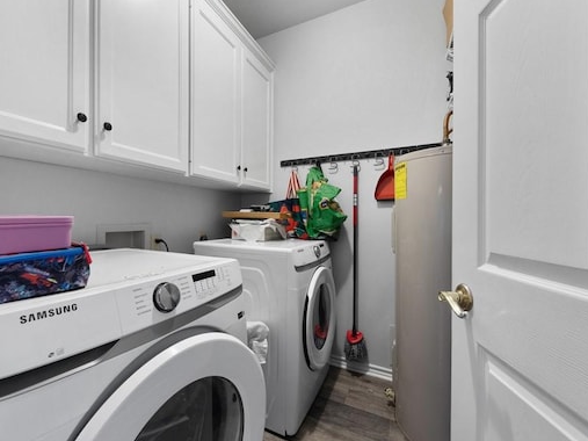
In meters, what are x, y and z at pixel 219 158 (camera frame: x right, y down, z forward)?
(-0.48, -0.38, 1.59)

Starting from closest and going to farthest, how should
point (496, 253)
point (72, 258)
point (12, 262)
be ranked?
point (12, 262), point (72, 258), point (496, 253)

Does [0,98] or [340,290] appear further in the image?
[340,290]

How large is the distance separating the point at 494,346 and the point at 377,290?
4.68ft

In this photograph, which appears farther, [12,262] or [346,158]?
[346,158]

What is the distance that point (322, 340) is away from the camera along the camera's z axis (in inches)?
65.1

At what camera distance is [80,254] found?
19.8 inches

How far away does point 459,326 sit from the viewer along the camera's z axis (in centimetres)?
75

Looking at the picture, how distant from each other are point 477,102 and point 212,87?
1347mm

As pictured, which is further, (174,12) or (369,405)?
(369,405)

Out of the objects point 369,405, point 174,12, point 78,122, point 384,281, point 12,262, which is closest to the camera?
point 12,262

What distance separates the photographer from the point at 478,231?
2.24ft

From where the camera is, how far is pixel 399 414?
1465 millimetres

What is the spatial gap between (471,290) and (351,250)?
4.51 ft

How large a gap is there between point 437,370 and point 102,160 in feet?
5.75

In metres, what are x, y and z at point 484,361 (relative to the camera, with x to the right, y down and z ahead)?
(0.44, 0.34, 0.67)

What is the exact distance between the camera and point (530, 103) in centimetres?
53

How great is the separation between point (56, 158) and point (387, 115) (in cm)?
200

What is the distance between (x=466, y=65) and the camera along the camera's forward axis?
72 cm

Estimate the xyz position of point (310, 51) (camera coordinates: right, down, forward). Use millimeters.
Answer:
(111, -1401, 2216)

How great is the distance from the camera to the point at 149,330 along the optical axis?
53cm

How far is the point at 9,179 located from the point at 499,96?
159 cm

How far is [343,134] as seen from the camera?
6.97 ft
